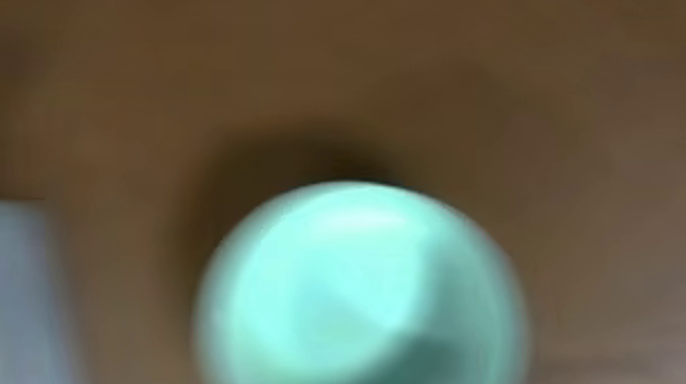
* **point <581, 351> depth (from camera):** 12.7 inches
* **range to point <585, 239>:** 12.7 inches
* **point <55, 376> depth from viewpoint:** 13.0 inches
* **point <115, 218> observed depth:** 13.8 inches
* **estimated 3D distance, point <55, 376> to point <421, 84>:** 8.4 inches
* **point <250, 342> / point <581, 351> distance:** 5.8 inches
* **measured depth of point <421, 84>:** 13.0 inches
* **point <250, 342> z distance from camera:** 12.3 inches
